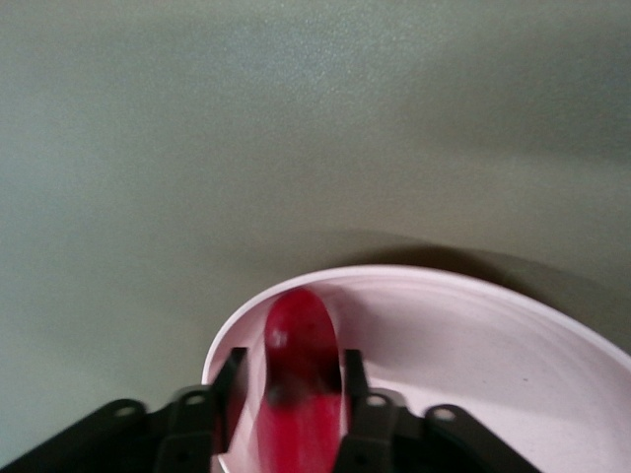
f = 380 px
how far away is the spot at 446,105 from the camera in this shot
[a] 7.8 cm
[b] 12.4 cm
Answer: b
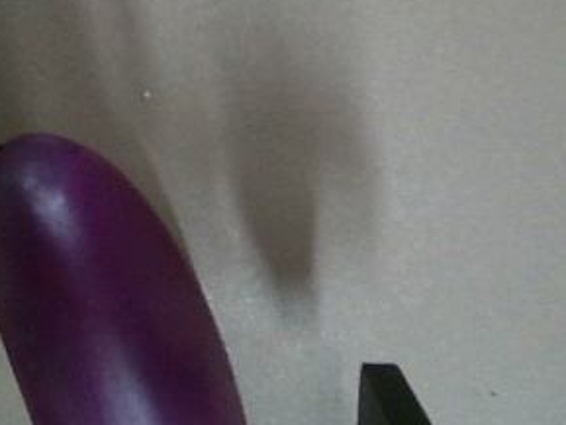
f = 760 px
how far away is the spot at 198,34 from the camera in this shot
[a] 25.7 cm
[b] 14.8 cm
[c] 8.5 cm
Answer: b
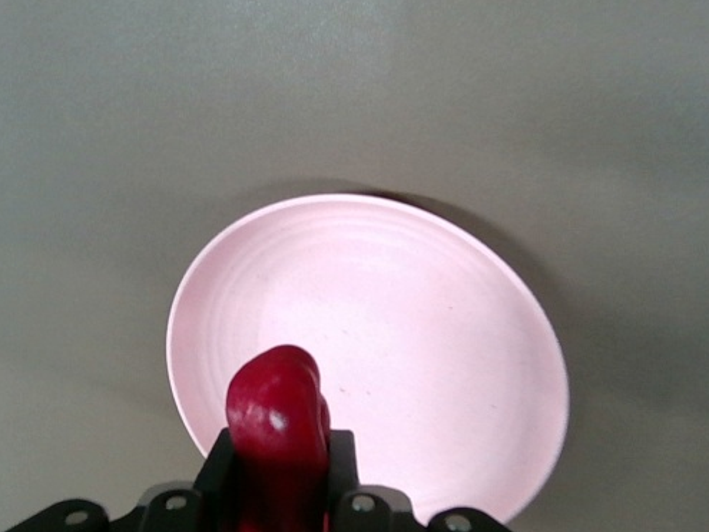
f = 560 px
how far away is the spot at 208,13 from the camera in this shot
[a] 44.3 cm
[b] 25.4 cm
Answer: b
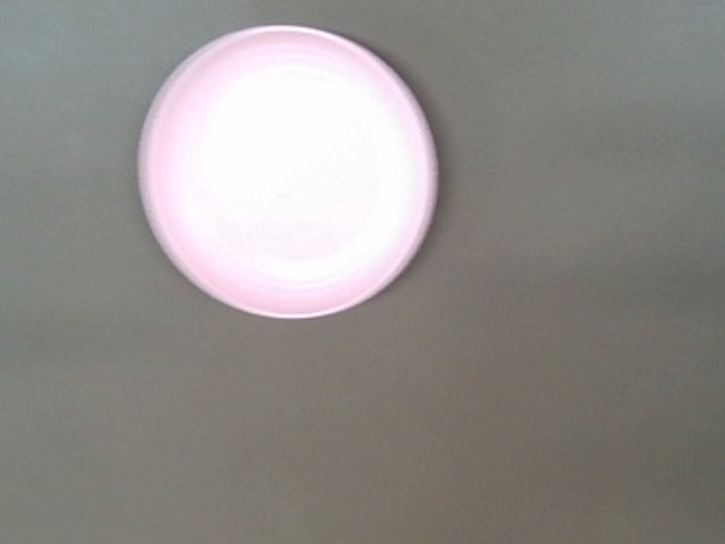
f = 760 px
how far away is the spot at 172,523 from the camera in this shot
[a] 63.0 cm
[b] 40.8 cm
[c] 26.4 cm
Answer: a
